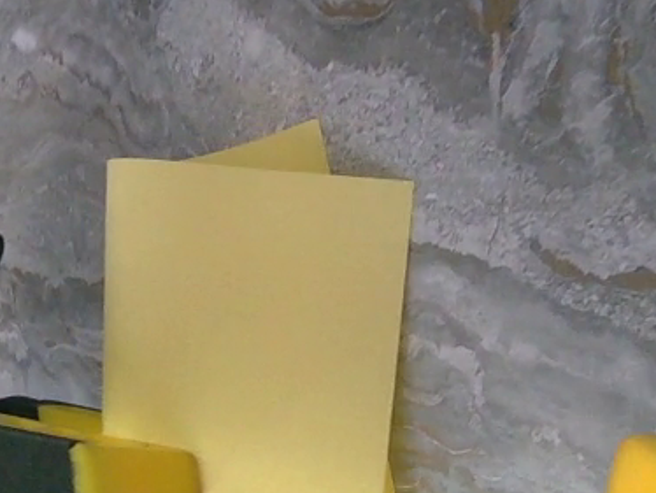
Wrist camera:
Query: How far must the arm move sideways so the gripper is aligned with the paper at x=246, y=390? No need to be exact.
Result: 6 mm to the left
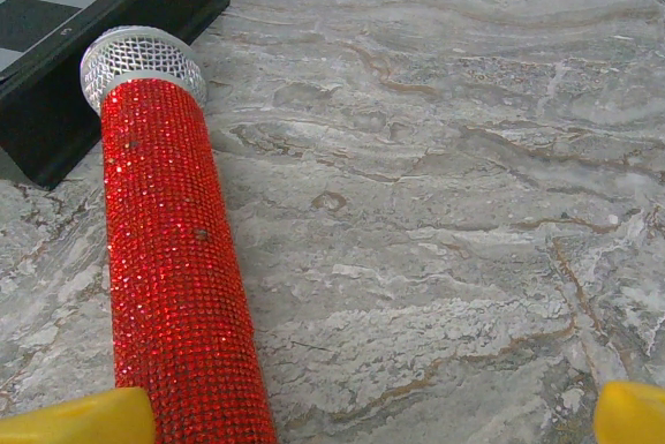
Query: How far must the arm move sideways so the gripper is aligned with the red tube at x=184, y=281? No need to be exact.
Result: 56 mm to the left
